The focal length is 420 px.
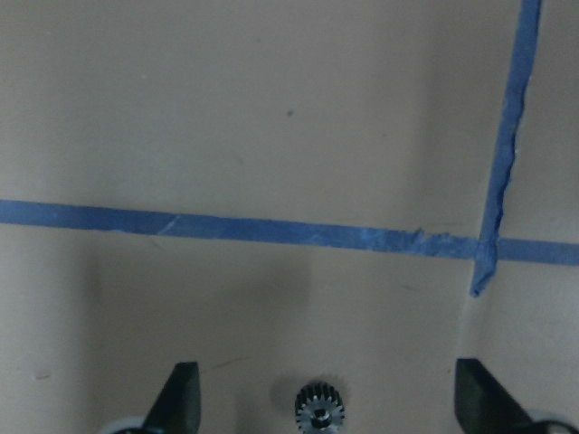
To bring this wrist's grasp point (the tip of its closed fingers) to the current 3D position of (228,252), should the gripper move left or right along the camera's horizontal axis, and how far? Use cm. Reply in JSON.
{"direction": "left", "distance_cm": 4.0}

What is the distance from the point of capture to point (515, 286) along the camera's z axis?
0.619 ft

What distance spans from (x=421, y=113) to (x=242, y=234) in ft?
0.299

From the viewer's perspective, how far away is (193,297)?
18.5 cm

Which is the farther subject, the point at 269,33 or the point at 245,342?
the point at 245,342

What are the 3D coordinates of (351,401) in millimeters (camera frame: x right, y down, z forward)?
(28, 85, 195)

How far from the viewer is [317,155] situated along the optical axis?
17.7 centimetres

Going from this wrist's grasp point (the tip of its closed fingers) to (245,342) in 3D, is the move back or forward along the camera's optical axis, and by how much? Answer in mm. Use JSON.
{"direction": "forward", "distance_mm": 29}

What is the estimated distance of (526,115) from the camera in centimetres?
17.7

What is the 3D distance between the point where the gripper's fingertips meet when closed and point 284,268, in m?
0.045

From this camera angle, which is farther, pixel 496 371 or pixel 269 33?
pixel 496 371

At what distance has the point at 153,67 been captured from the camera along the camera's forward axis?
169 mm

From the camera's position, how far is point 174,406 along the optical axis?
0.385 feet

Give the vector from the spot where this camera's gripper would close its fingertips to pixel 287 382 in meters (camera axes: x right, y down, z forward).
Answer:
(-0.015, 0.017, 0.032)

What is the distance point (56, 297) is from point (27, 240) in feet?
0.090

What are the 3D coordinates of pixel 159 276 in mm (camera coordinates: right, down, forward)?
(-58, 25, 183)

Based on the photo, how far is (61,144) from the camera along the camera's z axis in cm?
17.3

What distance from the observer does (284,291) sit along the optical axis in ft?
0.609

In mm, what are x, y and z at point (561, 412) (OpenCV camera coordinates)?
(129, 93, 199)

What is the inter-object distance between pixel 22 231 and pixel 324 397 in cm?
14.9

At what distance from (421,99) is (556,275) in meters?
0.101

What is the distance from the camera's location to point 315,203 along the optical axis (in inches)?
7.09

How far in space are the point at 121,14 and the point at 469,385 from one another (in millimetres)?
185

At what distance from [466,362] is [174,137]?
13.9cm
